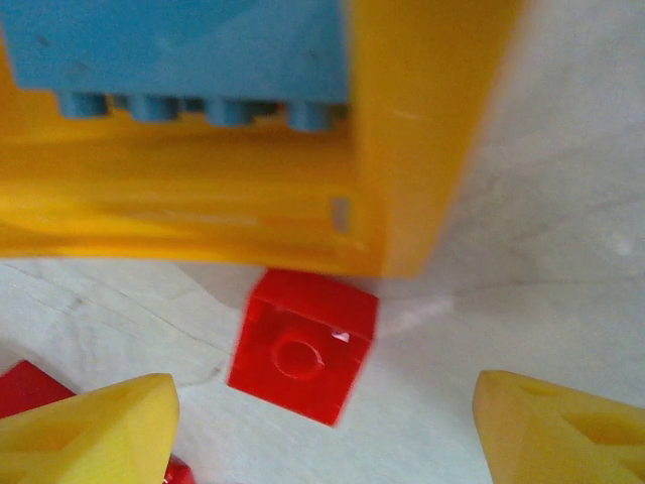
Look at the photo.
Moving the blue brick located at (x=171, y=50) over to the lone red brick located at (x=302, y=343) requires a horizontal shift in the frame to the right.
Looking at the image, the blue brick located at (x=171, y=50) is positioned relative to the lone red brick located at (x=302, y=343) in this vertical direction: up.
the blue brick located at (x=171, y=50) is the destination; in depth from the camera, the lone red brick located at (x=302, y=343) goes closer
